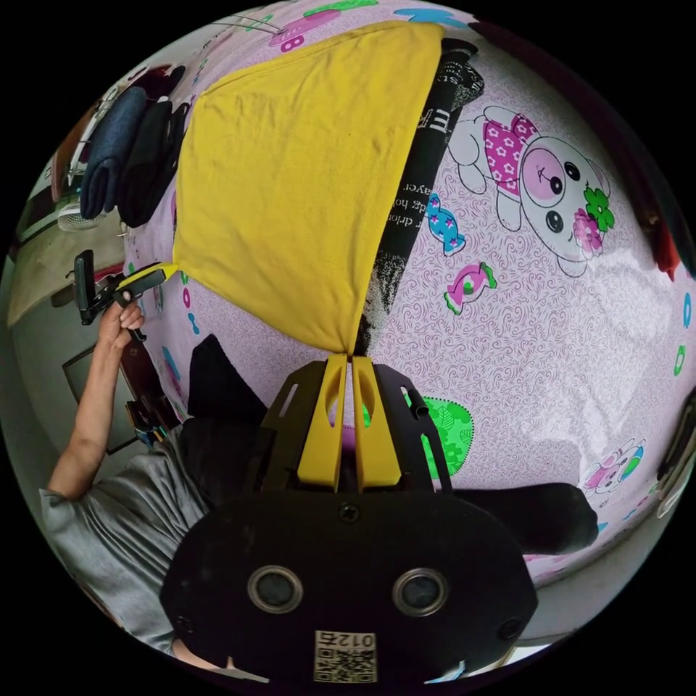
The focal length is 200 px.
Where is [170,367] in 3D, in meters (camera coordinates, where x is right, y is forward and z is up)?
(-0.591, 0.516, -0.043)

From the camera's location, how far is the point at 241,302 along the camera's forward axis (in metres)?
0.189

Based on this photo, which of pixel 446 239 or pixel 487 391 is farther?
pixel 487 391

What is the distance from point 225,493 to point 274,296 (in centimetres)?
27.0

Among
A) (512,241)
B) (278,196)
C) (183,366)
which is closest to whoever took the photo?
(512,241)

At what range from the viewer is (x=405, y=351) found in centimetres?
15.8

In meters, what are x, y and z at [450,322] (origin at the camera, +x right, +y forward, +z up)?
(0.072, 0.133, 0.023)

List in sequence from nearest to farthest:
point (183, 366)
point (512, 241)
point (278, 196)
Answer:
point (512, 241) → point (278, 196) → point (183, 366)

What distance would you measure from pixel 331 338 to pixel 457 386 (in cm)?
11.0

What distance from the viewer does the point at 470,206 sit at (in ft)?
0.311

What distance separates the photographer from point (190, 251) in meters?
0.189

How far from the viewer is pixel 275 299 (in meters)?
0.167

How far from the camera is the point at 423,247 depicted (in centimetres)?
12.0

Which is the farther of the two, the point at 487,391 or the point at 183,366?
the point at 183,366

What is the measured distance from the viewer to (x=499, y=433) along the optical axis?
147mm

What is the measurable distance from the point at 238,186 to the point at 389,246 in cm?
15.3

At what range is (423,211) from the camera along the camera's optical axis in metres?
0.098

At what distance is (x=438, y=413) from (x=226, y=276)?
0.250 meters

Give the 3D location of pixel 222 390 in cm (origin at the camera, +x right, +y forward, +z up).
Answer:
(-24.0, 33.6, -6.7)

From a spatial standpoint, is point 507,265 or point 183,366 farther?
point 183,366

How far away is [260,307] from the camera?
0.179 meters

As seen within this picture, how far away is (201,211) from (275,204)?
11.9 cm

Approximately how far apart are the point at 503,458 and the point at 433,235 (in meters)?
0.214
